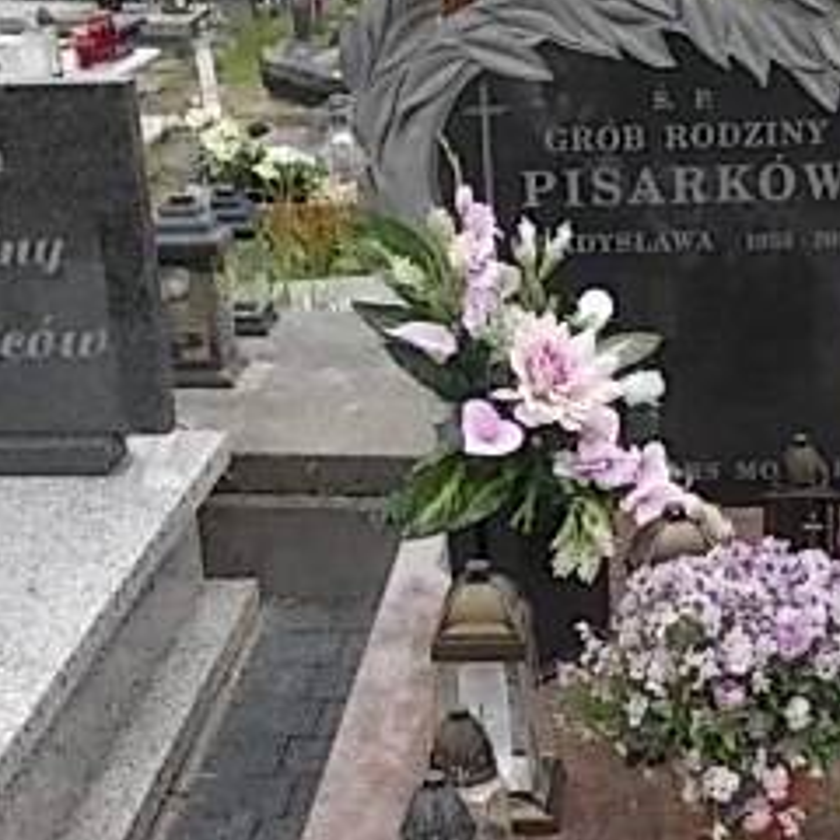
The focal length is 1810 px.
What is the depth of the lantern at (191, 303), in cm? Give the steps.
Edge pixels: (188, 194), (202, 388)
True span ~ 41.0 cm
Span in pixels = sqrt((202 - 188)**2 + (388 - 194)**2) = 195 px
Distance from the camera = focal length * true span / span in pixels = 1810 * 41.0 / 195 = 380.6 cm
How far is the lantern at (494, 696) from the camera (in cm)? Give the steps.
Edge pixels: (468, 561), (522, 832)
True span ~ 33.8 cm
Span in pixels = sqrt((522 - 468)**2 + (832 - 561)**2) = 276 px
Distance from the camera = focal length * true span / span in pixels = 1810 * 33.8 / 276 = 221.7 cm
